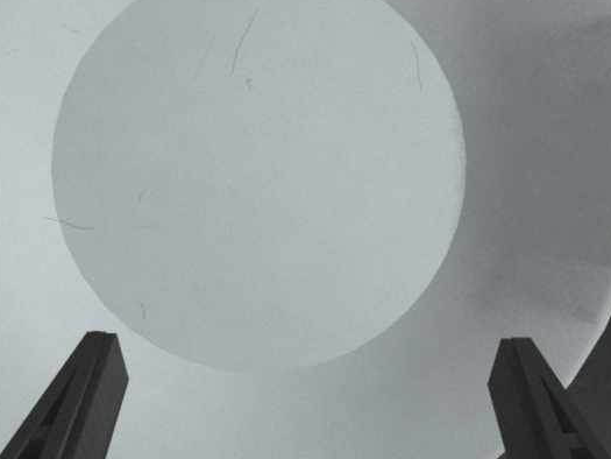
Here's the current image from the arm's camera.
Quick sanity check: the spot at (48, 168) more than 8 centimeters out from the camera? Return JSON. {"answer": true}
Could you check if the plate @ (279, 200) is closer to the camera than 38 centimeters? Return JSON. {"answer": true}
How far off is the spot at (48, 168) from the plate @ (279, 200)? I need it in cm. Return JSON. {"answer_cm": 6.3}
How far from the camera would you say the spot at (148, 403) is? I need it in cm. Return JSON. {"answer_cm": 17.8}
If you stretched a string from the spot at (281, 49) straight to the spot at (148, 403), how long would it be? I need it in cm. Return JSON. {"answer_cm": 10.7}
